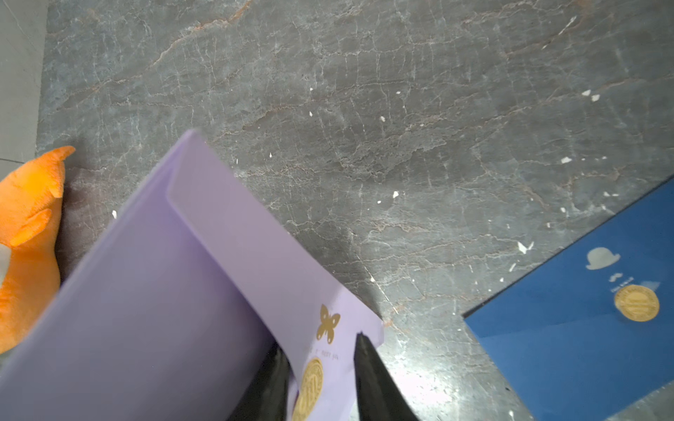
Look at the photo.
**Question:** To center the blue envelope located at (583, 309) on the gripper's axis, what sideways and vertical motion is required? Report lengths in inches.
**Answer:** Right: 8.1 in; down: 2.4 in.

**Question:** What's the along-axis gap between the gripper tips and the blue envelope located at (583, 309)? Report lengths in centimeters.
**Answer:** 7.4 cm.

